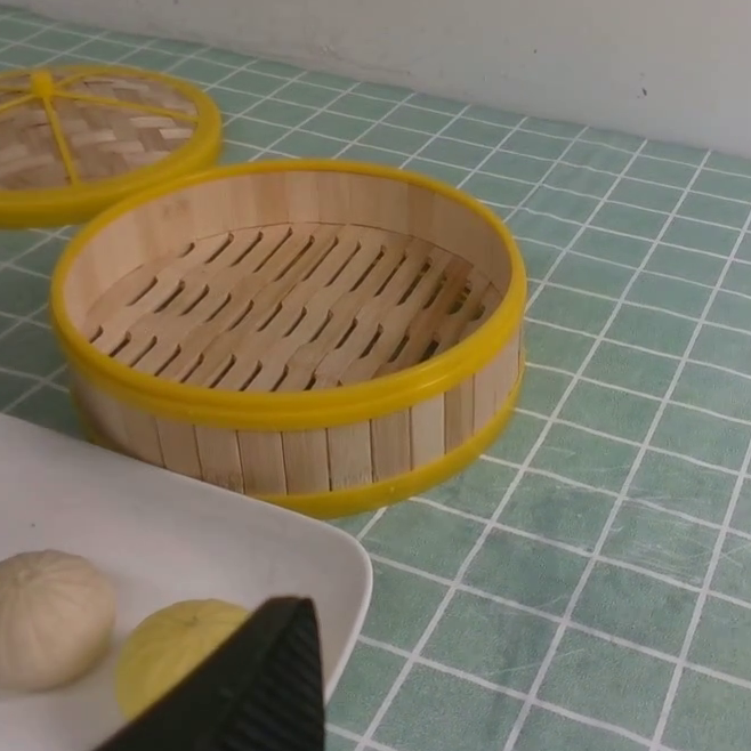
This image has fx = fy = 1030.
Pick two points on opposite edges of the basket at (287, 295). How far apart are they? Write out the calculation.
Actual size ≈ 20.3 cm
Edge pixels: (58, 338), (519, 338)
Size in the image = 519 − 58 = 461 px
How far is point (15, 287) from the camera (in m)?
0.593
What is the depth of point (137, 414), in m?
0.436
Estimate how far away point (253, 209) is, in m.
0.586
